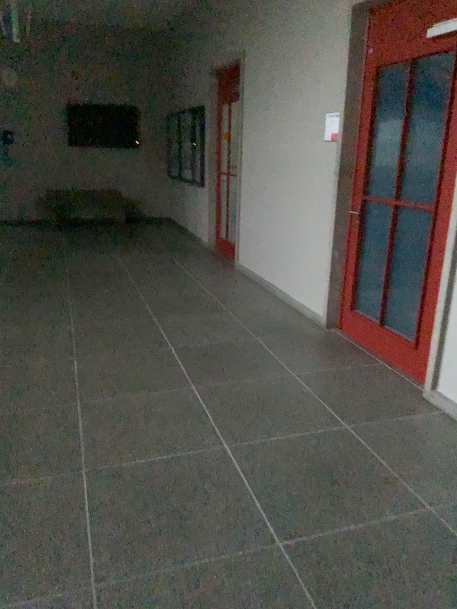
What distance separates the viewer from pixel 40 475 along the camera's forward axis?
7.47 ft

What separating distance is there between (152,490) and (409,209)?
2279 millimetres

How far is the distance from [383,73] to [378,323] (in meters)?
1.71

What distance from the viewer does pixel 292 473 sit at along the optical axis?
2330mm

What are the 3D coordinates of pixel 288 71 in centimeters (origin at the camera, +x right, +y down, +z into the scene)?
(55, -206, 459)

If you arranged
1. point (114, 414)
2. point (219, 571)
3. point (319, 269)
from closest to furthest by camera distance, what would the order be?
point (219, 571) < point (114, 414) < point (319, 269)

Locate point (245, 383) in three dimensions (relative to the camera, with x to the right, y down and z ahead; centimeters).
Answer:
(11, 54, 321)

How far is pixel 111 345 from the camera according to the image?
3.74 meters

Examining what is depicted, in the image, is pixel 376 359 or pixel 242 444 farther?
pixel 376 359

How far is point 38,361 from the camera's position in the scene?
11.3ft

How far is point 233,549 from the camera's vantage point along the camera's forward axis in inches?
74.2

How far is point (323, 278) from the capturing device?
164 inches

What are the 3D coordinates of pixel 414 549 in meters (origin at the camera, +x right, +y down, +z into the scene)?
(0.70, 0.94, 1.89)

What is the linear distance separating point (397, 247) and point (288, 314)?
1.43m

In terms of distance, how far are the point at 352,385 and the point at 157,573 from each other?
71.9 inches

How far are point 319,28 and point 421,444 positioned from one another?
3.25 m

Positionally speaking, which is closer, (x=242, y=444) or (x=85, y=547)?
(x=85, y=547)

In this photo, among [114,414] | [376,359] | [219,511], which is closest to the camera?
[219,511]

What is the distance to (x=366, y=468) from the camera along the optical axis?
2.38 metres

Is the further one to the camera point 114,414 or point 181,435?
point 114,414

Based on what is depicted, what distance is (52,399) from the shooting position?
2945 mm

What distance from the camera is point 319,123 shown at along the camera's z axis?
4090mm

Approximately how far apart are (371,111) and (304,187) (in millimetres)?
971
